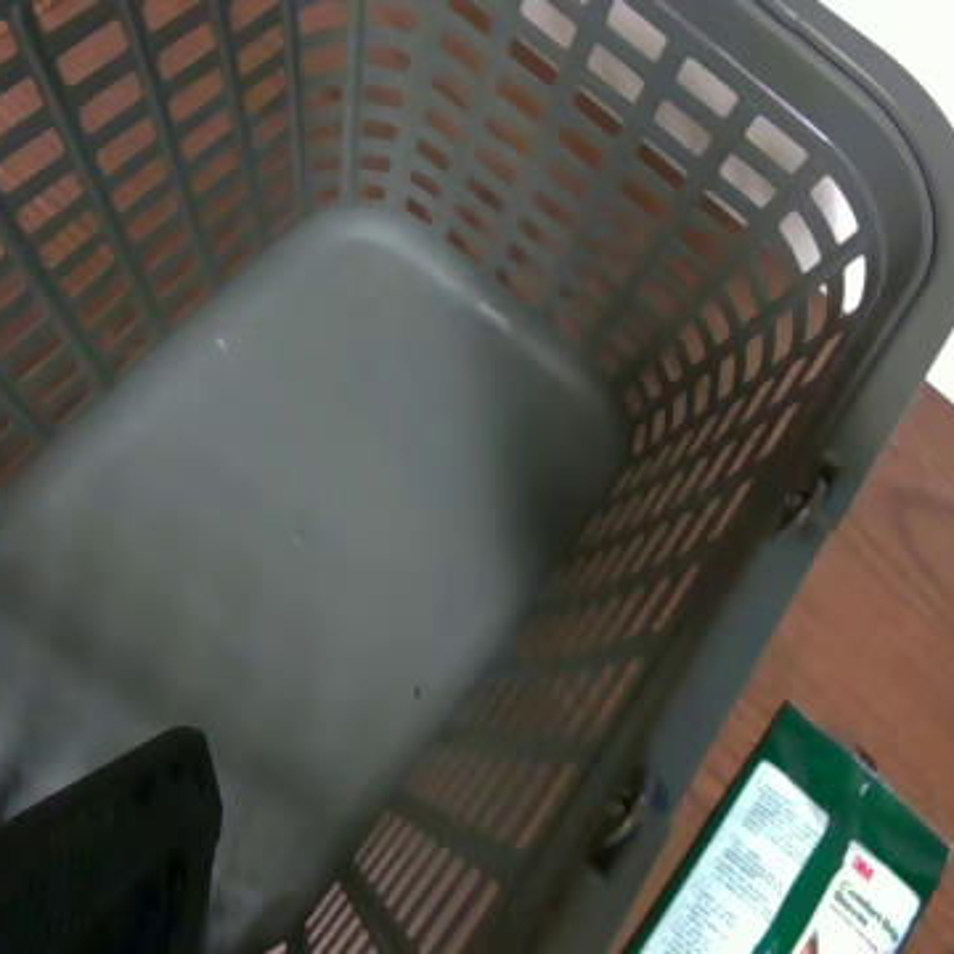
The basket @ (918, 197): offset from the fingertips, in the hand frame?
103mm to the right, 30mm up, 227mm forward

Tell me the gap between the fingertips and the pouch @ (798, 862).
442mm

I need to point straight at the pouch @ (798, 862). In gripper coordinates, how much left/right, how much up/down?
107mm to the right, 335mm down

